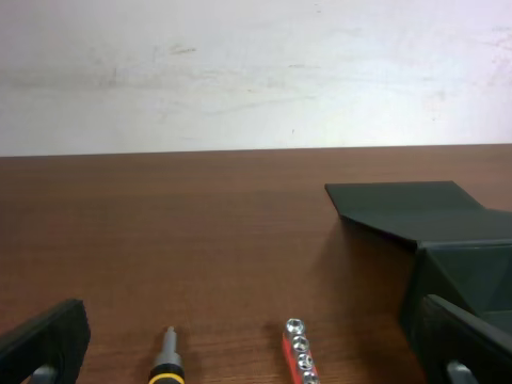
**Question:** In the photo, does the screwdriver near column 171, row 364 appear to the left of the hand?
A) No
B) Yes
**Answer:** B)

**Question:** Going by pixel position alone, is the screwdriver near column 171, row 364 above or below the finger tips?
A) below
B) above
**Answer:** A)

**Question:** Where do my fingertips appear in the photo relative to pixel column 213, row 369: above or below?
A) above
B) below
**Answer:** A)

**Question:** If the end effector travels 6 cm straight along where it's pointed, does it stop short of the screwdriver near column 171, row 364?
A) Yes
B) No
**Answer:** A)

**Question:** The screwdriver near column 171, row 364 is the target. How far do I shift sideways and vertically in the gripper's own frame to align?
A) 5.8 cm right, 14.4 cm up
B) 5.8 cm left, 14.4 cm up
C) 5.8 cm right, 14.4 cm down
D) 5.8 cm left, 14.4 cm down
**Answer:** D)

